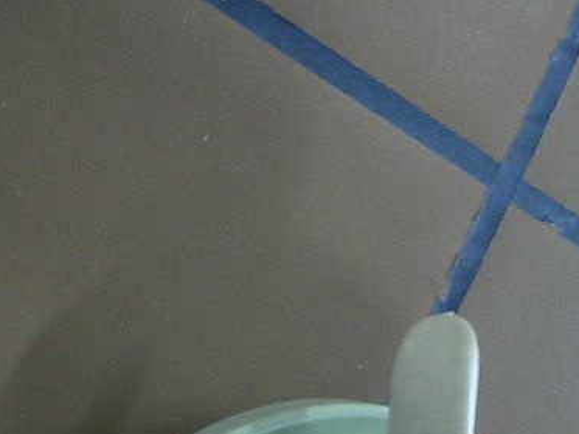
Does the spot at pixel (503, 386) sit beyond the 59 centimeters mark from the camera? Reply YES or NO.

NO

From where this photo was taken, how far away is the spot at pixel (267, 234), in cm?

Its depth is about 22.7 centimeters.

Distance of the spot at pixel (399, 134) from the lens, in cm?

I'd say 23.8 centimeters.

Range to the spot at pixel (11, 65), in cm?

Estimated at 20.5 centimeters.

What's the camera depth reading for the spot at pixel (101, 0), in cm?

21.1 centimeters or so.

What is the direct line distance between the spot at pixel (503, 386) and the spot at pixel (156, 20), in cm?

That's roughly 17.1 centimeters.

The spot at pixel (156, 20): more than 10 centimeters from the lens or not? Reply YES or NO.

YES

